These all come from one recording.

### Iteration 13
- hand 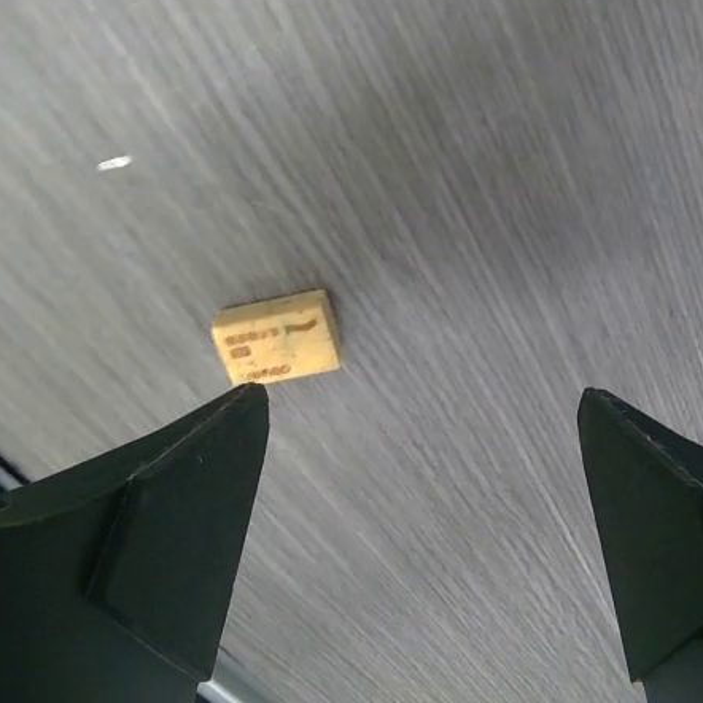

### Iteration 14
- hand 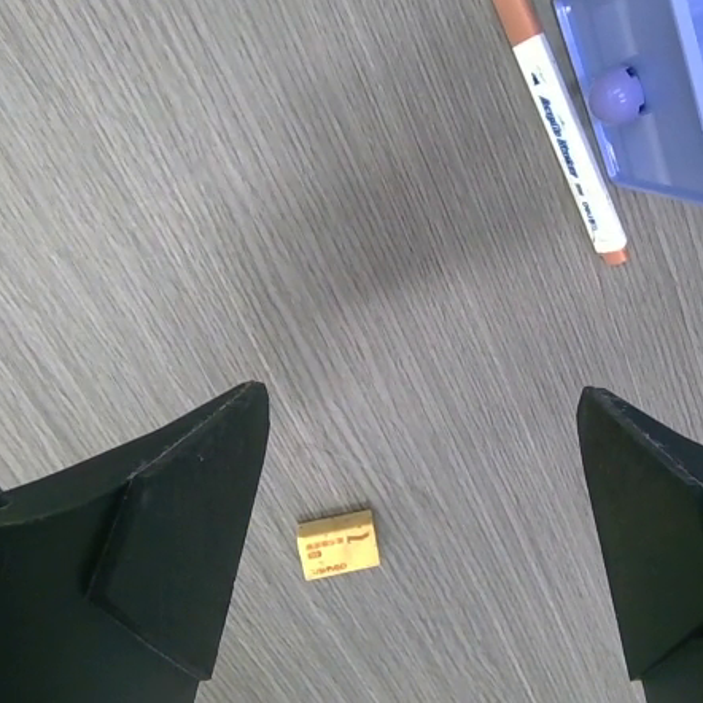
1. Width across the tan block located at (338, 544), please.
32 mm
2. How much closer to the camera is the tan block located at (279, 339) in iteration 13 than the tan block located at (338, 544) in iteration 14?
84 mm
